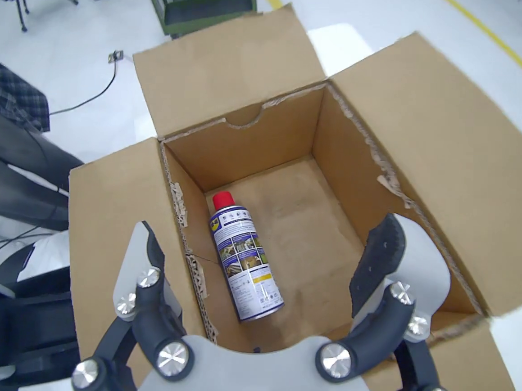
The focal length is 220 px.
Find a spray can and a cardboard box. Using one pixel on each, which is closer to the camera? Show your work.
Spray can: at (254, 289), depth ≈ 27.6 cm
Cardboard box: at (398, 133), depth ≈ 22.0 cm
Depths: 22.0 < 27.6
Closer to the camera: cardboard box
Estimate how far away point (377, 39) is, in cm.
132.1
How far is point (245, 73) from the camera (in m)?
0.262
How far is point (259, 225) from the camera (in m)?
0.371
